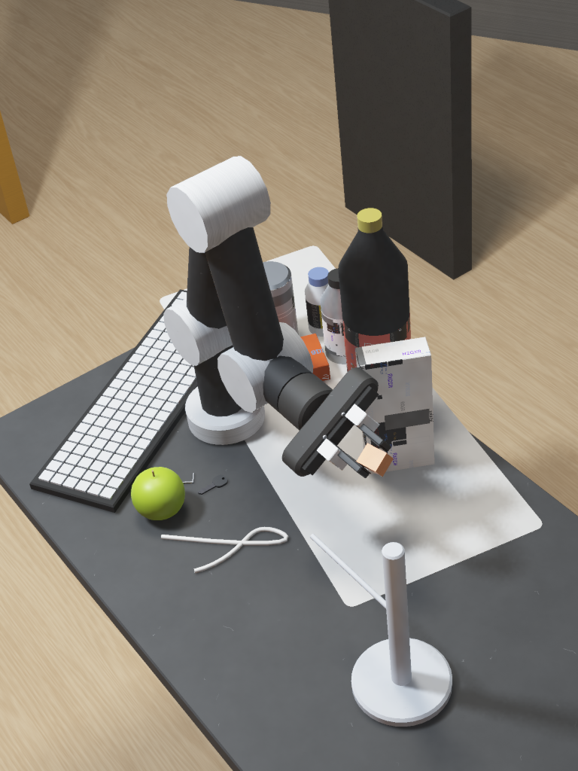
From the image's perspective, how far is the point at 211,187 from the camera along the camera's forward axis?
1442 millimetres

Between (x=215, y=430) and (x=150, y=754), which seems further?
(x=150, y=754)

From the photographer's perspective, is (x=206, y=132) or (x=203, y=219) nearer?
(x=203, y=219)

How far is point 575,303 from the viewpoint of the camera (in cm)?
303.7

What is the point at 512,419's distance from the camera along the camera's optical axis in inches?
109.18

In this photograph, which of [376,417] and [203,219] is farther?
[376,417]

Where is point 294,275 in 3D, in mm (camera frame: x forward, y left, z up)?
(2017, -9, 171)

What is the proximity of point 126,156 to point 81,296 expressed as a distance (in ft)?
2.103

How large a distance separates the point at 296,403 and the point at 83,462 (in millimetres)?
363

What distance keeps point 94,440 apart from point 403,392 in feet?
1.455

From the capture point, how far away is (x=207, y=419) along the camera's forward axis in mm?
1744

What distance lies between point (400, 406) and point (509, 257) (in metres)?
1.662

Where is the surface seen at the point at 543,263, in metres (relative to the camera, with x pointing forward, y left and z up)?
(3.157, -0.622, 0.297)

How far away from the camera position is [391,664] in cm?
141.2

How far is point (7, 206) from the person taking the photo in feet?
11.373

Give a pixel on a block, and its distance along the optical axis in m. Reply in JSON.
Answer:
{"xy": [375, 459], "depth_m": 1.458}

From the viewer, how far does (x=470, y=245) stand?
3.109 metres

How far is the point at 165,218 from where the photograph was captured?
3.458m
